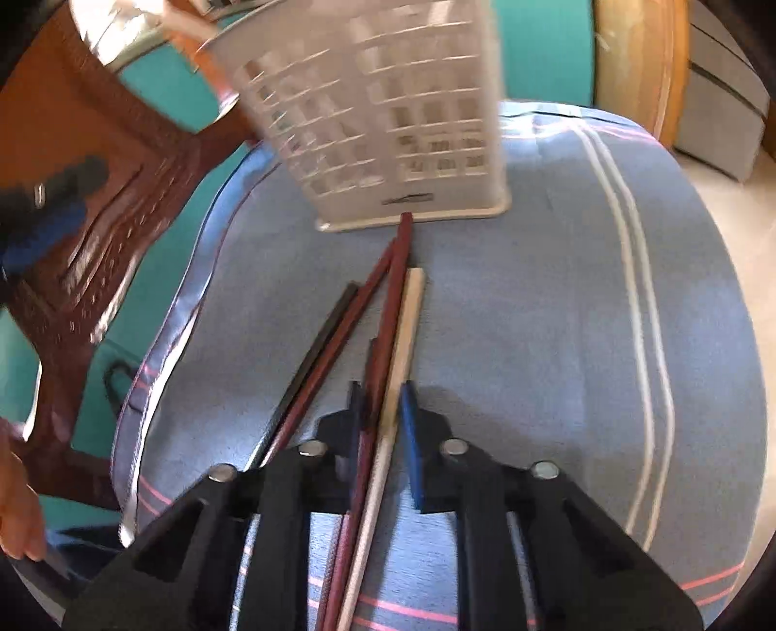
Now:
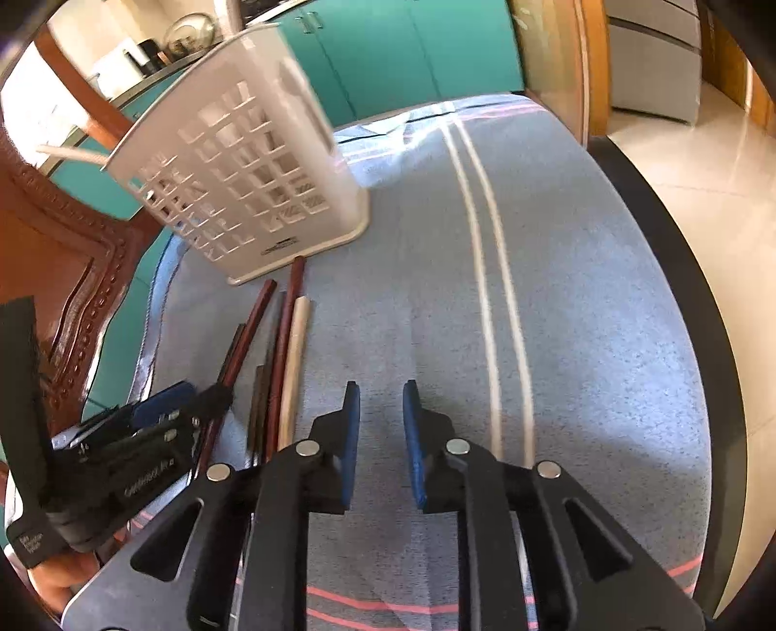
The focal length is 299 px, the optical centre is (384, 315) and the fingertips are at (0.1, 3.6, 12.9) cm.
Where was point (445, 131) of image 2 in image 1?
[581, 135]
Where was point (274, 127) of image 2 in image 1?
[474, 64]
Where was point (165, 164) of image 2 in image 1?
[305, 58]
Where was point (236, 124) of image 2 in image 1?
[433, 42]
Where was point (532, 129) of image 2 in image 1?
[660, 162]
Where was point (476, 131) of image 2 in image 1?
[612, 146]
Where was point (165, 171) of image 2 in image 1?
[298, 67]
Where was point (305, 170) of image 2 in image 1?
[481, 124]
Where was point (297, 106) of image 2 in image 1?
[495, 54]
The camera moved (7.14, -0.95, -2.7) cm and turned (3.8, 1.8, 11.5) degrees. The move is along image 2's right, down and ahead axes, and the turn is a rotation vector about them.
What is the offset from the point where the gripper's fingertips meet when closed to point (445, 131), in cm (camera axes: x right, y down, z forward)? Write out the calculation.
Same point in image 1: (581, 135)
Lens distortion: too large to triangulate
Depth ≈ 21.4 cm
Right of the camera ≈ 5.2 cm
Down from the camera ≈ -15.5 cm
Offset = (right, down, depth) − fingertips = (5.2, -15.5, 21.4) − (0.1, 3.6, 12.9) = (5.1, -19.1, 8.5) cm
Between the fingers? no
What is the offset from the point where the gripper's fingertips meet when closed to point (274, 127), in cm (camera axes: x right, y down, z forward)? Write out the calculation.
Same point in image 1: (474, 64)
Lens distortion: too large to triangulate
Depth ≈ 12.7 cm
Right of the camera ≈ -5.8 cm
Down from the camera ≈ -9.9 cm
Offset = (right, down, depth) − fingertips = (-5.8, -9.9, 12.7) − (0.1, 3.6, 12.9) = (-5.9, -13.5, -0.2) cm
Between the fingers? no
